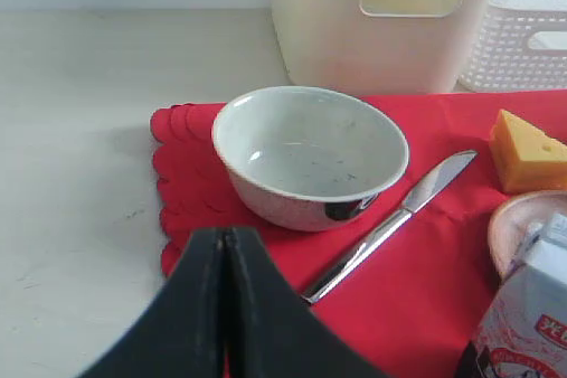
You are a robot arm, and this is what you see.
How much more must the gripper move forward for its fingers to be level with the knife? 9.8 inches
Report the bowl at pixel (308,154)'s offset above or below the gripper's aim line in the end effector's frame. down: 3.7 inches
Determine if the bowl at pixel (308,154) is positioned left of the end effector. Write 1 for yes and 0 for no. 0
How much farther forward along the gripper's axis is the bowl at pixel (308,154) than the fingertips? 10.6 inches
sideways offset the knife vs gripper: right: 6.0 inches
